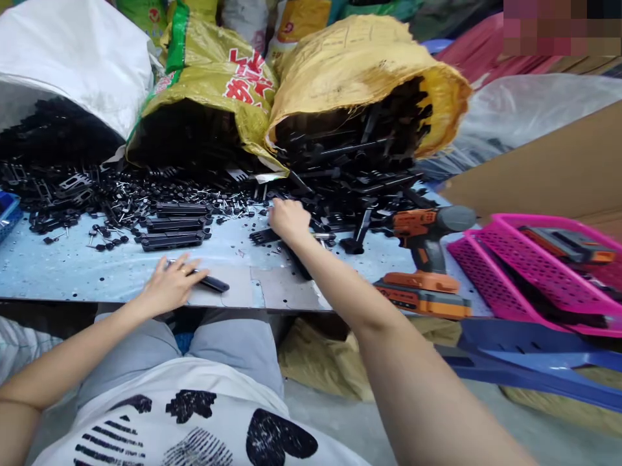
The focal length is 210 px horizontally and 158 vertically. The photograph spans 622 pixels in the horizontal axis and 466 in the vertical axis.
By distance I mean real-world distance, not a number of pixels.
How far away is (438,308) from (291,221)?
0.283 metres

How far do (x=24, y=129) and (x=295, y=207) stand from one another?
30.50 inches

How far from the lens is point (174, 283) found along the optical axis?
0.281m

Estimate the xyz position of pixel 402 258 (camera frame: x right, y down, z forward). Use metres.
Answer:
(0.197, 0.087, 0.709)

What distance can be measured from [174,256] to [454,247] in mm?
722

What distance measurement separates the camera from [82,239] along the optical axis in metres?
0.281

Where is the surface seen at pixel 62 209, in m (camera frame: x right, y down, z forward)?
(-0.521, -0.076, 0.272)

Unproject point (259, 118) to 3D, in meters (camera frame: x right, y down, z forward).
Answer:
(-0.104, -0.350, 0.490)

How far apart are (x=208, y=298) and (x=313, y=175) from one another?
1.578ft

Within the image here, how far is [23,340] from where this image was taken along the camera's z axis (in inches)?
8.08

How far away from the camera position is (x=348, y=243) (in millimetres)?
613

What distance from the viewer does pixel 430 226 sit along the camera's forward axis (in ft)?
1.734

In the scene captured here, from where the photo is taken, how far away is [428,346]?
345 mm

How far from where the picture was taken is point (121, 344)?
10.64 inches

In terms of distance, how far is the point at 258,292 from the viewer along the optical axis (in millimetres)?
437

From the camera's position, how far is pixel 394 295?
51.7 centimetres

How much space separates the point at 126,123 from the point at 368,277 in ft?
2.496

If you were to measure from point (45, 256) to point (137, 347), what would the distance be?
0.315m
